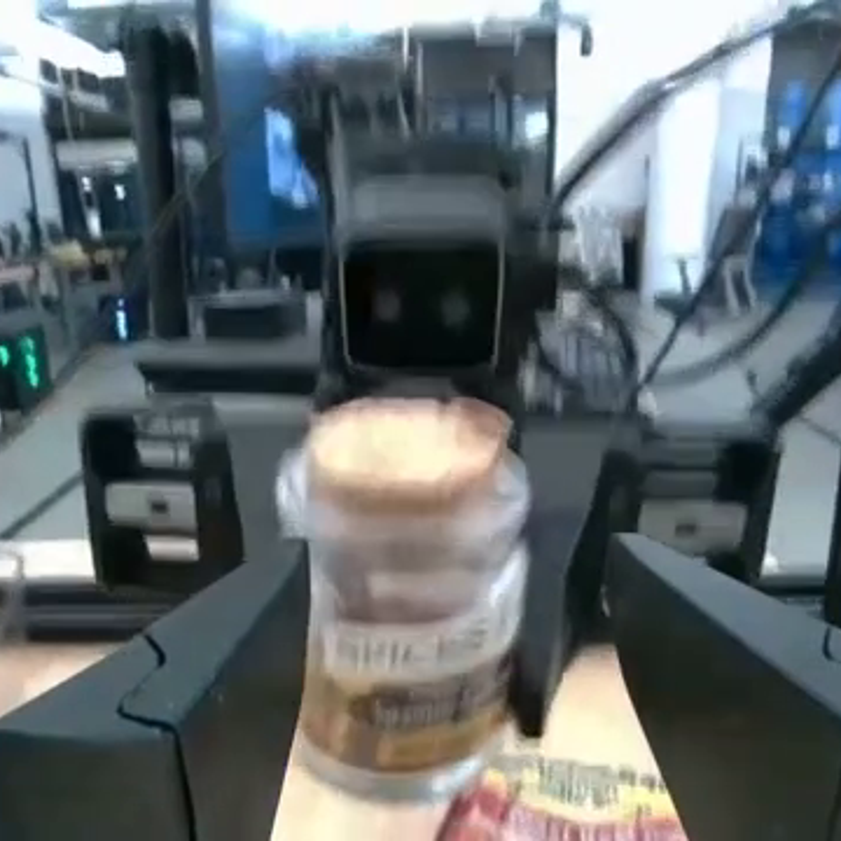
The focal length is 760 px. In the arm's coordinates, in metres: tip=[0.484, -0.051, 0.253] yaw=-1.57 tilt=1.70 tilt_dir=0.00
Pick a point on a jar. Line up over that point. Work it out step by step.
Jar: at (407, 582)
Where the gripper would land: (452, 591)
Offset right in the image: about -0.006 m
Offset up in the image: about 0.002 m
Image right, in the arm's axes = (cos(yaw), sin(yaw)) = (cos(-1.57), sin(-1.57)) = (0.001, -1.000)
Image up, in the arm's axes = (-sin(yaw), cos(yaw)) = (1.000, 0.001)
Move = offset right * image right + offset up * image up = -0.006 * (0.001, -1.000) + 0.002 * (1.000, 0.001) = (0.002, 0.006) m
Target = tip + move = (0.484, -0.051) + (0.002, 0.006) = (0.486, -0.045) m
Distance to move = sqrt(0.002^2 + 0.006^2) = 0.006 m
Already lined up (within 0.02 m)? 0.006 < 0.02, so yes
